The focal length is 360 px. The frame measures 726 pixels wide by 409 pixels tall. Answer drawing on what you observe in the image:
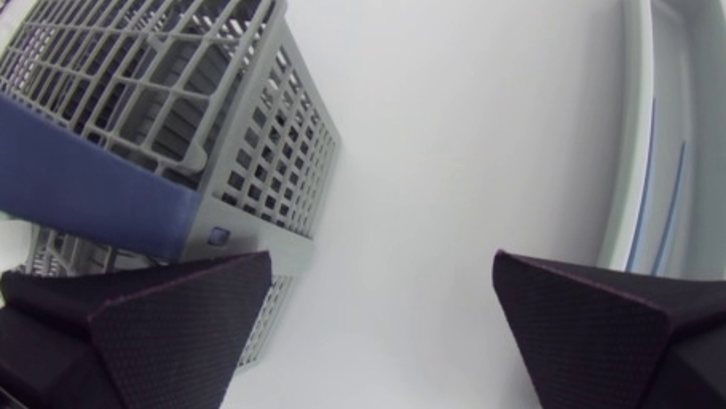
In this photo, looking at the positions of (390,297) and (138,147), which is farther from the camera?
(390,297)

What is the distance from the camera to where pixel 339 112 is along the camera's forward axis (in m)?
0.216

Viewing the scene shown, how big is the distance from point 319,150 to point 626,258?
0.503 ft

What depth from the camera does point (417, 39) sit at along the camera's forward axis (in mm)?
220

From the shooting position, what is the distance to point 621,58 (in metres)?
0.195

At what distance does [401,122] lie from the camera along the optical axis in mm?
209

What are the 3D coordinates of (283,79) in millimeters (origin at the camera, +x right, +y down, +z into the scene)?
(-27, -42, 115)

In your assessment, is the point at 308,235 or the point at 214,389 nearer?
the point at 214,389

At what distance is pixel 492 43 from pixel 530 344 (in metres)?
0.198

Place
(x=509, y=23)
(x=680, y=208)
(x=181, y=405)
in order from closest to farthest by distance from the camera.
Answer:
1. (x=181, y=405)
2. (x=680, y=208)
3. (x=509, y=23)

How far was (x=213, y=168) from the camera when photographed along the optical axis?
0.260 ft

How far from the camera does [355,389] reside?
182 mm

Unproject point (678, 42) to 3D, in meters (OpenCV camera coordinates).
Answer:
(0.253, -0.123, 0.185)

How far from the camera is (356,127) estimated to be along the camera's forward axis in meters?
0.213

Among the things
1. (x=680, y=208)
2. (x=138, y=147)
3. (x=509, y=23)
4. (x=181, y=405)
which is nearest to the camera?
(x=181, y=405)

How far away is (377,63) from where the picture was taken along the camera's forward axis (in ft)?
0.723

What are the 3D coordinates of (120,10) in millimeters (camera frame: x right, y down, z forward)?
(-96, -71, 102)

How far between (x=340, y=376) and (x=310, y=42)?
0.213 m

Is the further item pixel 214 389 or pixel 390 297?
pixel 390 297

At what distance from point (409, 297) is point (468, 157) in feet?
0.278

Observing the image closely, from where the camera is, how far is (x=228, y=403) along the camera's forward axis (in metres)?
0.189

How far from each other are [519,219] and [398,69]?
118 millimetres

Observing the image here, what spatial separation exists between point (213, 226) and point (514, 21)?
0.232 metres
